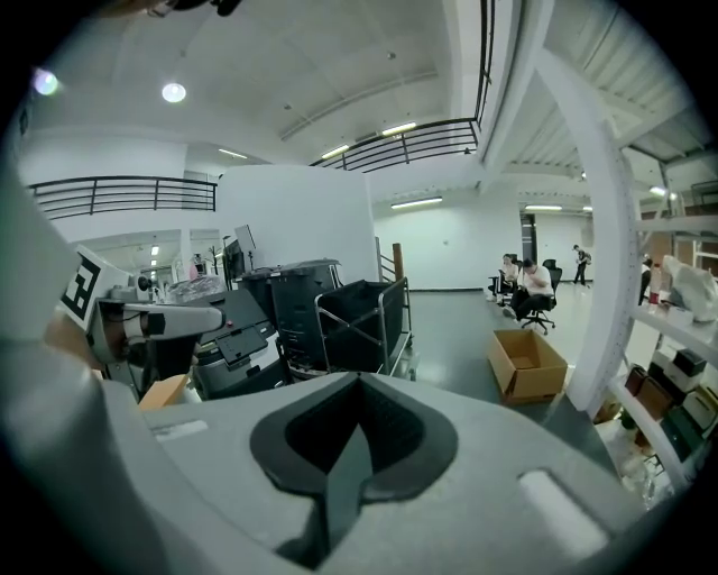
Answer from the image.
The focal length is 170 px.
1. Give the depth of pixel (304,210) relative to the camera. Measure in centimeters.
197.7 centimeters
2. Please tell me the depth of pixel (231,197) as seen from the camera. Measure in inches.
104.9 inches
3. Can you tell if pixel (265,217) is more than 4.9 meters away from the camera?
nope
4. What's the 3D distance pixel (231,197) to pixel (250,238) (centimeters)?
155.7 centimeters
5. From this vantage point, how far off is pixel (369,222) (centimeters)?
176.3 centimeters
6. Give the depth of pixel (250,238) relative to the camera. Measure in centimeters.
216.3 centimeters
